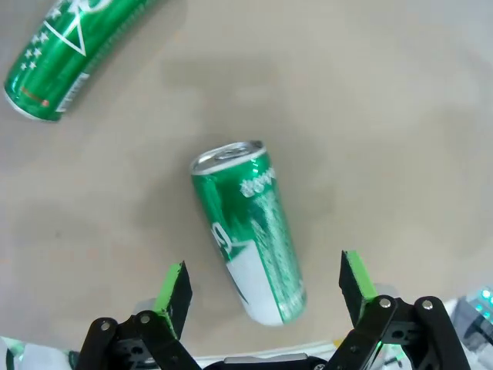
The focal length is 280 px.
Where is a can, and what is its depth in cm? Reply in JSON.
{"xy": [233, 176], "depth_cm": 15.4}
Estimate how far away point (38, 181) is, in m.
0.178
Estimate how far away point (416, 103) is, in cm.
21.4
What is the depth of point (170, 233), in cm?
21.1
